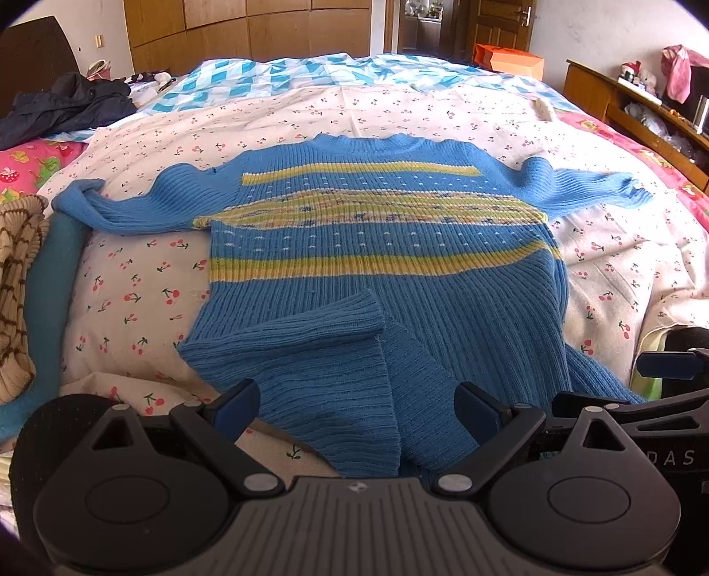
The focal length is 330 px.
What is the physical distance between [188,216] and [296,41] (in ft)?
7.28

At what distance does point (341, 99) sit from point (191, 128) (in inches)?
11.54

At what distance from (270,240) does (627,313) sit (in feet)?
1.08

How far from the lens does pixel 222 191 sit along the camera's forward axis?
1.050 feet

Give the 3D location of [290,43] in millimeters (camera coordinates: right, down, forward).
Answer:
(-456, -1801, 1682)

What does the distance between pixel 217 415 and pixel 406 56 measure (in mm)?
1392

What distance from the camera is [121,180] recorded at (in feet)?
1.18

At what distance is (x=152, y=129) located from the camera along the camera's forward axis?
49.9cm

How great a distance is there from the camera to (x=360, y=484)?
0.06 m

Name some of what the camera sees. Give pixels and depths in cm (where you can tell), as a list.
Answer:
- wooden door [500, 22]
- cherry-print bedsheet [132, 275]: 25.1 cm
- wide bed [309, 110]: 48.1 cm

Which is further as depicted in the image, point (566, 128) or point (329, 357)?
point (566, 128)

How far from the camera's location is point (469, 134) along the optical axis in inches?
18.28

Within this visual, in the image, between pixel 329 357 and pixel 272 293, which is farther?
pixel 272 293

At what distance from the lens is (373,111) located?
0.51 meters

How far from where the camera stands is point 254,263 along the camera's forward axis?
25.8 cm

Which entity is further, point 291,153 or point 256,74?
point 256,74

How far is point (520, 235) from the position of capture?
29.7 centimetres

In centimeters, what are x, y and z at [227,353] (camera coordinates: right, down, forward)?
(-7.1, 2.5, 17.0)
